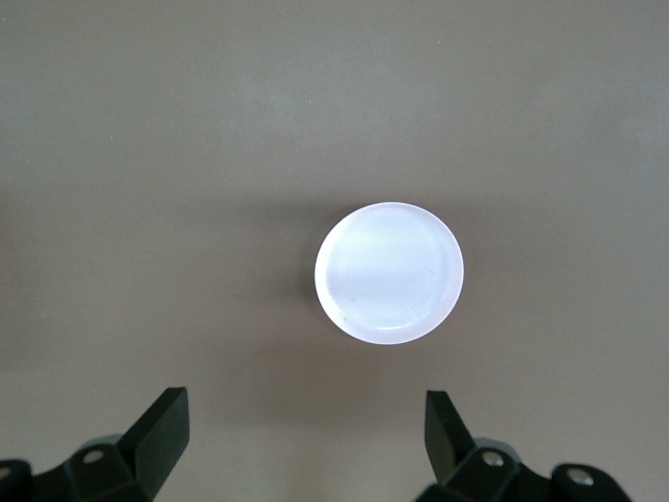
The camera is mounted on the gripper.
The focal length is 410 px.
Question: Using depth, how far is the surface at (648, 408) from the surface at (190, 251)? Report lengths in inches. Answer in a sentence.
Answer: The 3D distance between the surface at (648, 408) and the surface at (190, 251) comes to 26.5 in.

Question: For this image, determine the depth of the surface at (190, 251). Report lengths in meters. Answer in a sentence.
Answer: The range from the camera to the surface at (190, 251) is 0.516 m.

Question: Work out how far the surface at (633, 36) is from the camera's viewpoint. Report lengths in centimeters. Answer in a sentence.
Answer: The surface at (633, 36) lies at roughly 45.9 cm from the camera.

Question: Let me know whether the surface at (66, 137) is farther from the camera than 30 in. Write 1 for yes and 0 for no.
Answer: 0

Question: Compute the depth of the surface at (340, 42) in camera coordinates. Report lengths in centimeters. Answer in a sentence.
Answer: The depth of the surface at (340, 42) is 45.9 cm.

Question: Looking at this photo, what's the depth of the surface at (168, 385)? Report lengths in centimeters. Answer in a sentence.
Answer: The distance from the camera to the surface at (168, 385) is 56.1 cm.

